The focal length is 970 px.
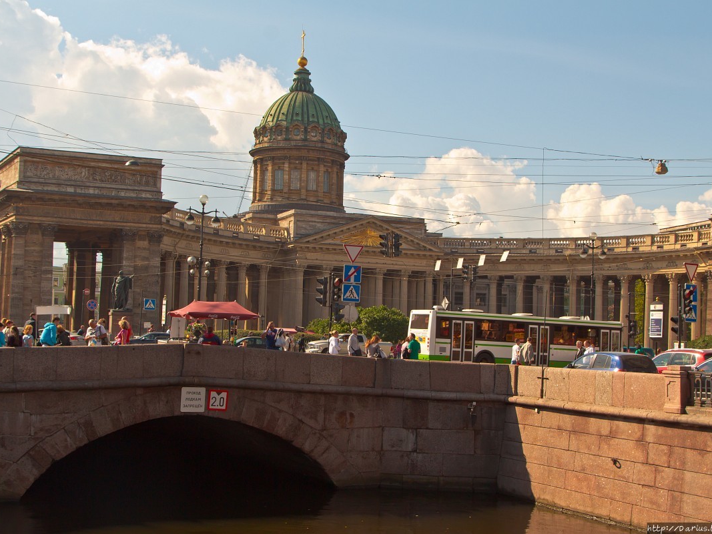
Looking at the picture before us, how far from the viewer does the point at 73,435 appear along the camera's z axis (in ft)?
67.2

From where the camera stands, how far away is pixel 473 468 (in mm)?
23831

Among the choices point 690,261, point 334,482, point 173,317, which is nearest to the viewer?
point 334,482

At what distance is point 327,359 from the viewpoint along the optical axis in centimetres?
2299

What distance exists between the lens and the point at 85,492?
24030mm

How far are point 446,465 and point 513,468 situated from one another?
161 centimetres

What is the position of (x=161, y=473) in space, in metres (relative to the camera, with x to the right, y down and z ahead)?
(-5.50, 5.83, 27.45)

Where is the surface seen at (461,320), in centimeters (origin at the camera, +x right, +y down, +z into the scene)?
(440, 224, 4057)

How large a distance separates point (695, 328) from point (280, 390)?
63038 millimetres

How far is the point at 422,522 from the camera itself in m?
20.8

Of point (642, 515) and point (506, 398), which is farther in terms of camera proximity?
point (506, 398)

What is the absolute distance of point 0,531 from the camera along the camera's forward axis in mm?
18421

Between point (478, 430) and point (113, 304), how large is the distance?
38.4 m

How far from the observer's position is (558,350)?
4190 cm

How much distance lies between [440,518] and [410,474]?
254cm

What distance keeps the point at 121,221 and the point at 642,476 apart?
44644 millimetres

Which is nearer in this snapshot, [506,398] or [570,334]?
[506,398]

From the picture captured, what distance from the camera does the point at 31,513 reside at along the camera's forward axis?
20.4 m

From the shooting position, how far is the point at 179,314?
116ft

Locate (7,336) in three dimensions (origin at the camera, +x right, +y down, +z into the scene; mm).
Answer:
(-8706, 1743, 24336)

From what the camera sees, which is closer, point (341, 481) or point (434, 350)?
point (341, 481)

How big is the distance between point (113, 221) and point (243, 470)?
111 ft

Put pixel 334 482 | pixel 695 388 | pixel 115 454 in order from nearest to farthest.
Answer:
pixel 695 388 < pixel 334 482 < pixel 115 454
